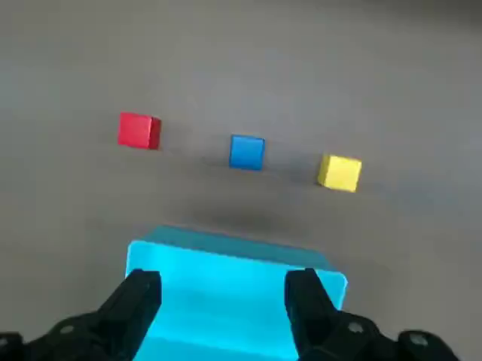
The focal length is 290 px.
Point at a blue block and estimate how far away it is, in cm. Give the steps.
Location: (246, 154)
Edge pixels: (230, 151), (262, 154)
Size in the image = √((262 - 230)² + (154 - 151)²) = 32 px
Real size ≈ 4.9 cm
Depth = focal length × real size / size in the image = 290 × 4.9 / 32 = 44.4 cm
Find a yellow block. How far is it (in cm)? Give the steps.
Location: (339, 174)
Edge pixels: (320, 170), (358, 176)
Size in the image = √((358 - 320)² + (176 - 170)²) = 38 px
Real size ≈ 6.0 cm
Depth = focal length × real size / size in the image = 290 × 6.0 / 38 = 45.8 cm
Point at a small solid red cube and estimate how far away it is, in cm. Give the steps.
Location: (139, 131)
Edge pixels: (118, 128), (159, 133)
Size in the image = √((159 - 118)² + (133 - 128)²) = 41 px
Real size ≈ 6.1 cm
Depth = focal length × real size / size in the image = 290 × 6.1 / 41 = 43.1 cm
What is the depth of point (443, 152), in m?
0.484
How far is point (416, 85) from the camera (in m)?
0.469
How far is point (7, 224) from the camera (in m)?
0.510
